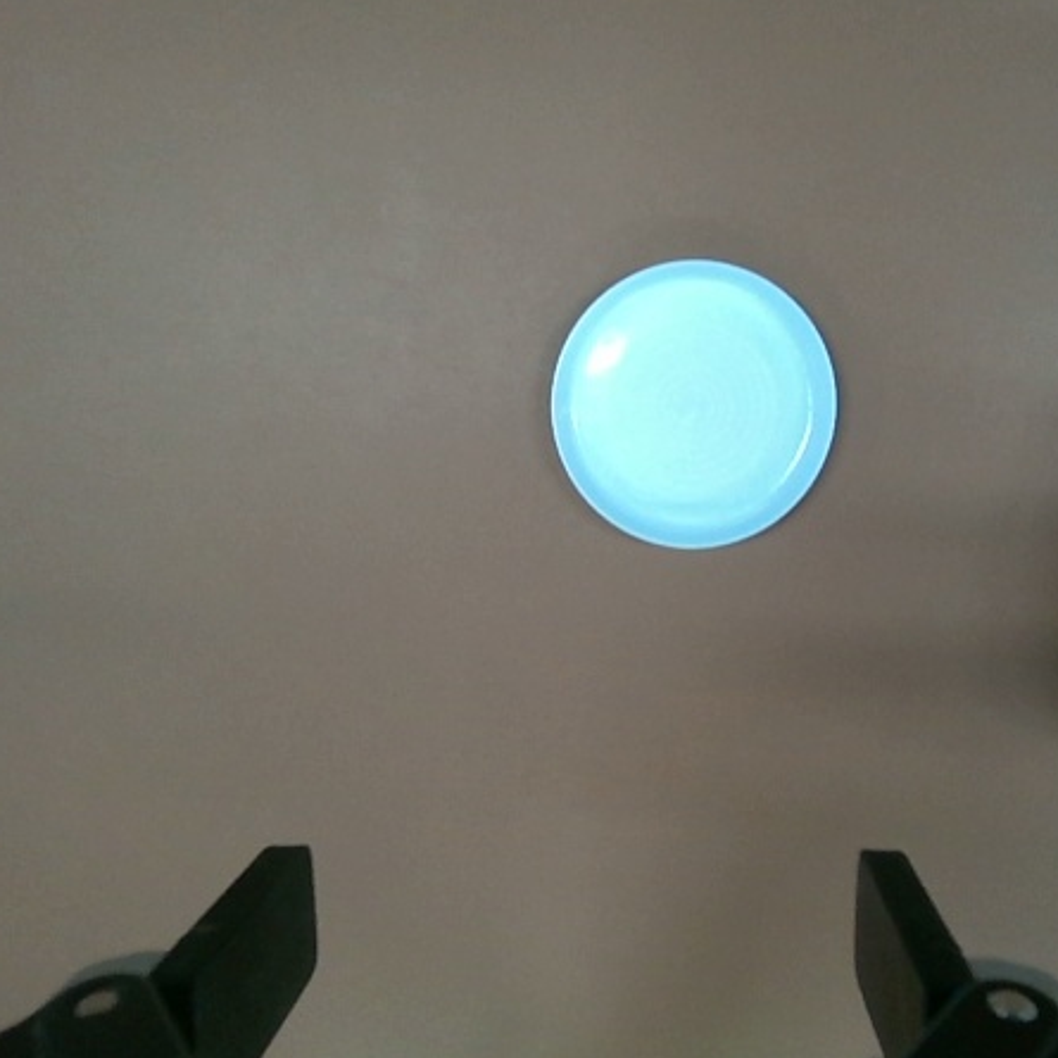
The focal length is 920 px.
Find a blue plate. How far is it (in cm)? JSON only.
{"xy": [695, 402], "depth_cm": 61.2}
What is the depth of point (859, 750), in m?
0.65
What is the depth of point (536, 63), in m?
0.59
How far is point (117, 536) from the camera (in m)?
0.65
